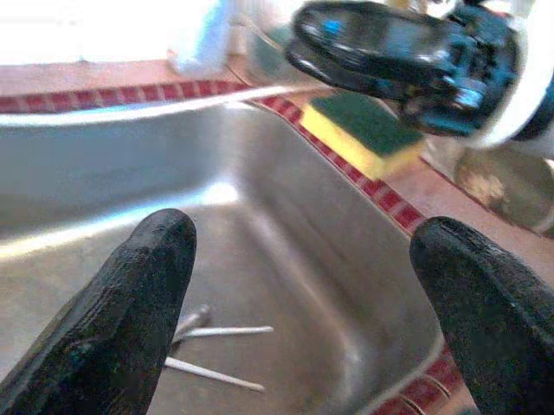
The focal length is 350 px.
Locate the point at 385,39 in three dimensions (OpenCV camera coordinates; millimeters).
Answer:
(46, -73, 150)

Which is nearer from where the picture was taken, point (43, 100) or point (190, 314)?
point (43, 100)

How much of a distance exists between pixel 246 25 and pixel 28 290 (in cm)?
33.7

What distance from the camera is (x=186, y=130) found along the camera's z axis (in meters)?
0.37

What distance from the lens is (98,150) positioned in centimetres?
33.2

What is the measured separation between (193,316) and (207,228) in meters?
0.11

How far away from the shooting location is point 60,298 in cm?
33.4

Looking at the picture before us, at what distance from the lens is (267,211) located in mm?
421

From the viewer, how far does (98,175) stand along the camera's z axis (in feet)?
1.15

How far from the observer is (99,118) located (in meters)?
0.30

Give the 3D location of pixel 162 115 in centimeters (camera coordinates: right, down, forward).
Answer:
(-11.3, -8.8, 33.5)

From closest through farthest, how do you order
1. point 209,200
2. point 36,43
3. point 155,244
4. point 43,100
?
point 155,244, point 43,100, point 36,43, point 209,200

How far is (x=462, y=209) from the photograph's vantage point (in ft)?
0.95

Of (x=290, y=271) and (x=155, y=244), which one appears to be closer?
(x=155, y=244)

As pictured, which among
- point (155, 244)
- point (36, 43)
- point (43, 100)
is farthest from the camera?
point (36, 43)

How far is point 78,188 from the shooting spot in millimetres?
348

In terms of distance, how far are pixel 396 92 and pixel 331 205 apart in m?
0.16

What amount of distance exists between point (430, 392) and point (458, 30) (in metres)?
0.17

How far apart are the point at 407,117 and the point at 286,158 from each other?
192 mm

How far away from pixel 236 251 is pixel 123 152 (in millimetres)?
163

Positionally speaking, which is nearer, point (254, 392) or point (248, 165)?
point (254, 392)

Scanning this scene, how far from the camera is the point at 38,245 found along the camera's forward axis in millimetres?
352

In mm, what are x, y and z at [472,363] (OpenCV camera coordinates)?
(41, 34, 74)
